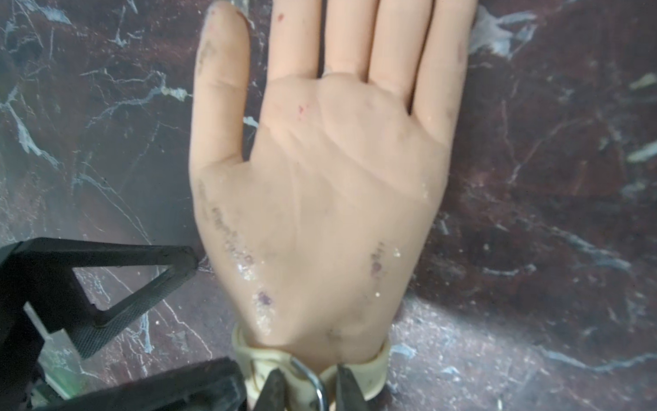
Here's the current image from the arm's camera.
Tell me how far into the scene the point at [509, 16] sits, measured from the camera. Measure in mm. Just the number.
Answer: 98
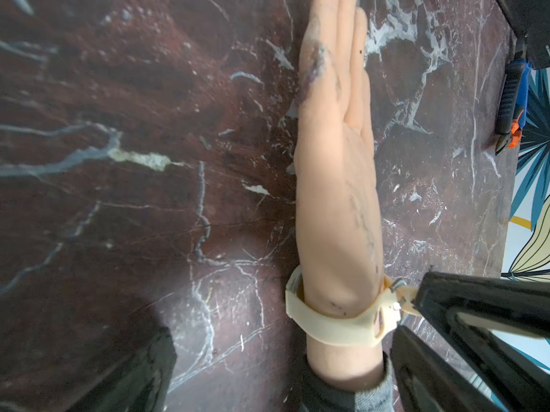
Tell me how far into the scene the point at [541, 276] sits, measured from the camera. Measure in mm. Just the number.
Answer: 496
